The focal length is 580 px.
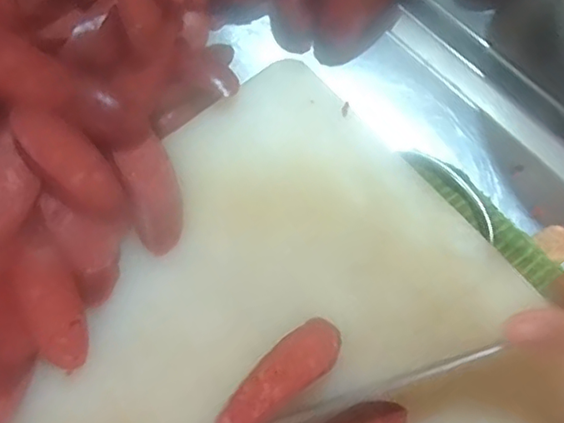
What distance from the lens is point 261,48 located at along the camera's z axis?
454 mm

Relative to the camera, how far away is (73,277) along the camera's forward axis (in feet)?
1.130

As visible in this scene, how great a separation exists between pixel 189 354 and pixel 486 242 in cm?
19.7

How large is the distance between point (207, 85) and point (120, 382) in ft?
0.682

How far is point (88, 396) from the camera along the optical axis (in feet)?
1.093

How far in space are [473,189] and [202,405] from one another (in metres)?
0.223

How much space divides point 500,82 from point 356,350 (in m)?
0.221

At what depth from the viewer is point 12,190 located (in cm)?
34.0

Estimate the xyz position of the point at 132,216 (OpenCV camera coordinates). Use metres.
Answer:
(-0.096, 0.003, 0.371)

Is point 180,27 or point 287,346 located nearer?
point 287,346

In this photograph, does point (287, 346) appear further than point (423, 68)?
No

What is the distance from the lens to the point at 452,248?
36.9cm

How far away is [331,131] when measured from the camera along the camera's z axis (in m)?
0.399

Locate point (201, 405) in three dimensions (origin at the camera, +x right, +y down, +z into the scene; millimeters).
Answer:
(-46, 111, 330)

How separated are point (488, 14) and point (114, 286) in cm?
34.0

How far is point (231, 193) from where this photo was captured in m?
0.384

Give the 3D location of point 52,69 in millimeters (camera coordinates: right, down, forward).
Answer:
(-146, -90, 362)

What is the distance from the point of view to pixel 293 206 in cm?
38.2

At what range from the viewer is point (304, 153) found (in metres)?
0.395

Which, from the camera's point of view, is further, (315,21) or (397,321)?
(315,21)
